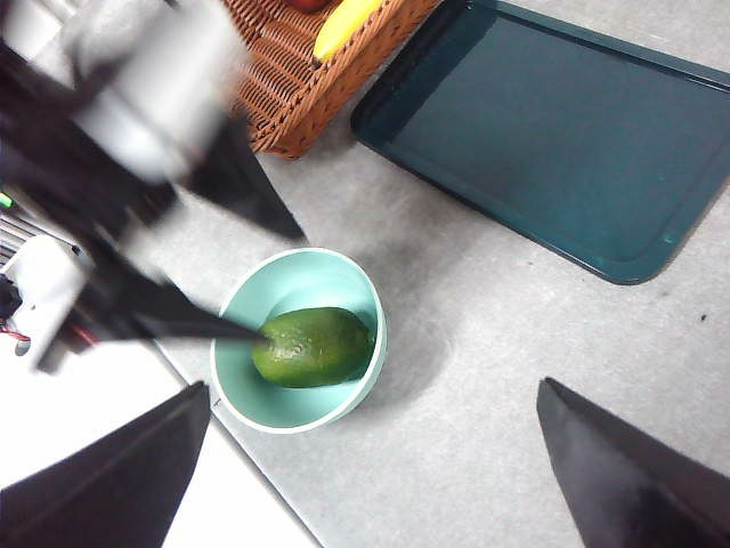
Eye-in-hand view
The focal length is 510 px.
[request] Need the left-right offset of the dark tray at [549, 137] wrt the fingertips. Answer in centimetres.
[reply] Seen from the wrist camera, the dark tray at [549, 137] is offset from the fingertips by 13 cm right.
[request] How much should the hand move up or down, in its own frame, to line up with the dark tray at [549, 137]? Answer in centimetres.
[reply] The TCP, moving up or down in the gripper's frame to center on the dark tray at [549, 137], needs to go 3 cm up.
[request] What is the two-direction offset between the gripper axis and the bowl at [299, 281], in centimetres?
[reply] To center the bowl at [299, 281] on the tool axis, the gripper moves 5 cm left and 7 cm down.
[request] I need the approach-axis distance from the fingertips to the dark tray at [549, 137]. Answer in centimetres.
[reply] The forward offset of the dark tray at [549, 137] from the gripper's fingertips along the gripper's pointing direction is 28 cm.
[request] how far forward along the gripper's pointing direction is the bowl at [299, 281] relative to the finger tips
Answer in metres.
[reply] For the fingertips to be even with the bowl at [299, 281], the arm must advance 0.24 m.
